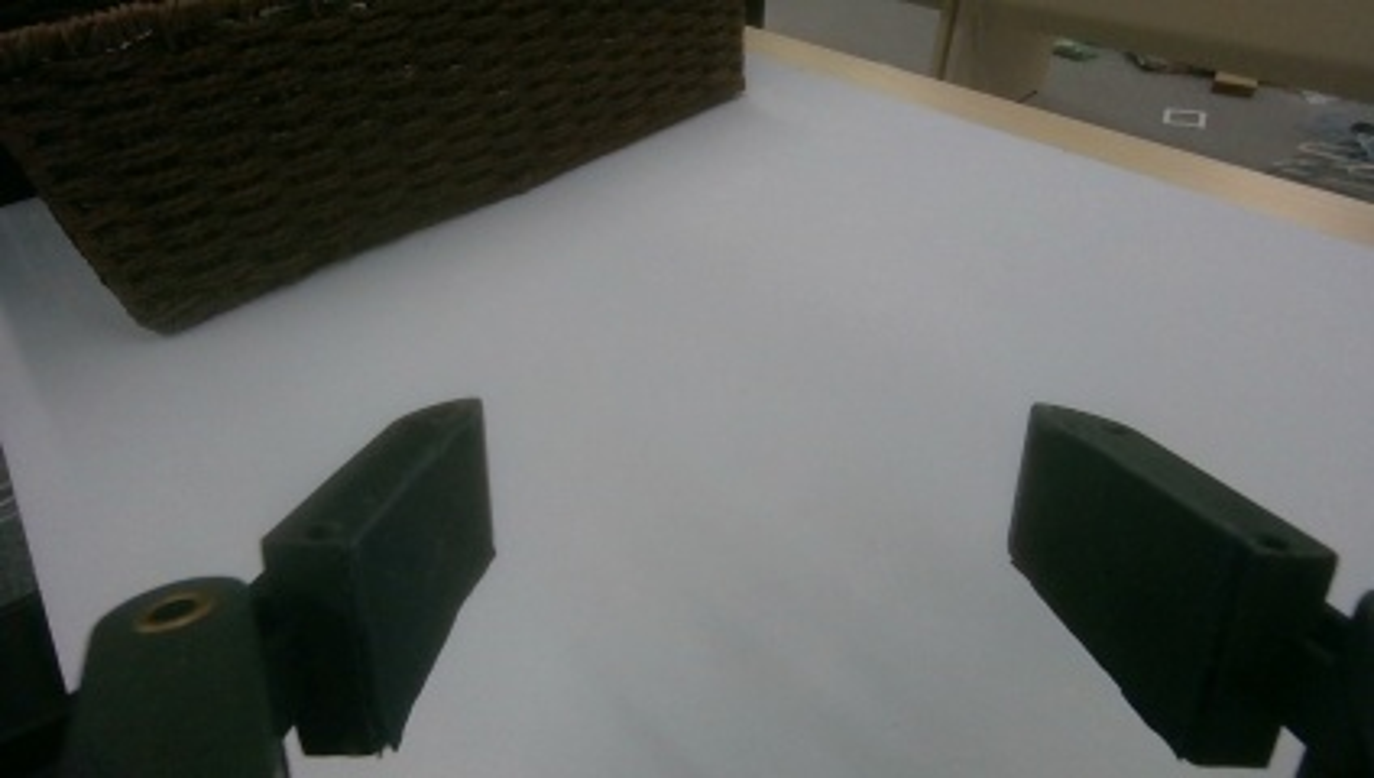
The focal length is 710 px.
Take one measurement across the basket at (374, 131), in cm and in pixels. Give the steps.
True size ≈ 36.7 cm
Edges: (45, 202), (741, 34)
Size in the image = sqrt((741 - 45)^2 + (202 - 34)^2) = 716 px
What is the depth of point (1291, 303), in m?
0.30
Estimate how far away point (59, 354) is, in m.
0.30
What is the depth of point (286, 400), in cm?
28.0
